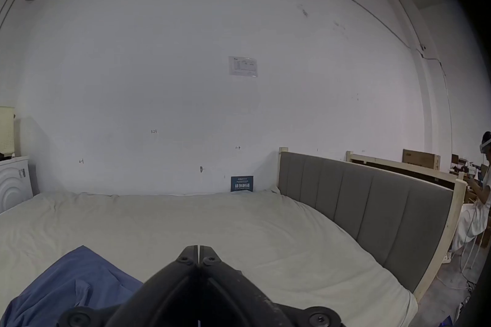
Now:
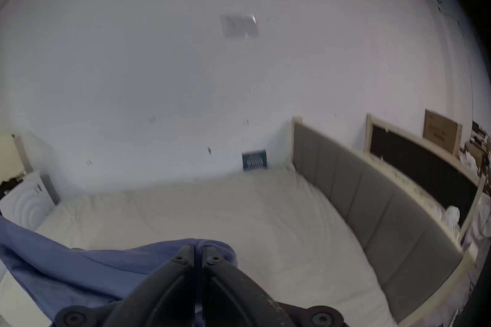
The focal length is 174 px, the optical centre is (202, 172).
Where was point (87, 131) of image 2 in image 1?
[88, 129]
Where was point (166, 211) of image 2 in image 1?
[153, 213]
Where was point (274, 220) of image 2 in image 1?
[264, 224]
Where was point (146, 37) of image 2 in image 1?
[165, 58]
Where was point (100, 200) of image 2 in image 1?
[84, 198]
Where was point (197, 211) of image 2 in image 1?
[185, 215]
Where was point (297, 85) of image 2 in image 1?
[284, 120]
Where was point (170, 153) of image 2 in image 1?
[163, 166]
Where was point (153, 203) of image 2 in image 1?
[140, 206]
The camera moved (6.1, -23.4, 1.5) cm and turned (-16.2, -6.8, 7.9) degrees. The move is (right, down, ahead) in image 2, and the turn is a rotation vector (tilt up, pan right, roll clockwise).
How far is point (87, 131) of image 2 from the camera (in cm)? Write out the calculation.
Same point in image 1: (88, 129)
Lens distortion: too large to triangulate
Depth ~ 112.2 cm
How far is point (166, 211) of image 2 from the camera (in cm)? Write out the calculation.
Same point in image 1: (153, 213)
Lens distortion: small
With the camera's turn undone = (153, 213) rotated by (16.2, 6.8, -7.9) degrees = (178, 167)
Disparity in y = 167 - 211 = -44 px
Pixels from centre = 167 - 172 = -5 px
Depth = (focal length * move down - pixels from centre * move ahead) / disparity = (174 * (-23.4) - (-5) * 1.5) / (-44) = (-4071.6 - (-7.5)) / (-44) = -4064.1 / (-44) = 92.4 cm
